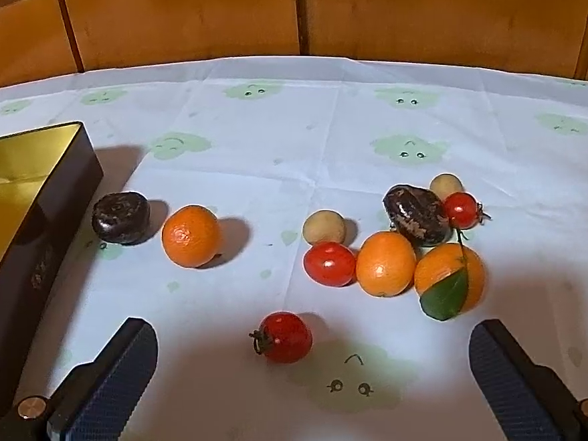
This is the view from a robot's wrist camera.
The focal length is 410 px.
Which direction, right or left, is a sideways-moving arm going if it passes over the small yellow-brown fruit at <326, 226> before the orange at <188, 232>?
Left.

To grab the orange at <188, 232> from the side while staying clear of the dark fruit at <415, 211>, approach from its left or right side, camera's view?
Left.

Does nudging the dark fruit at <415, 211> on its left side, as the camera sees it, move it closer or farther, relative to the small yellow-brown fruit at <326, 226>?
Farther.

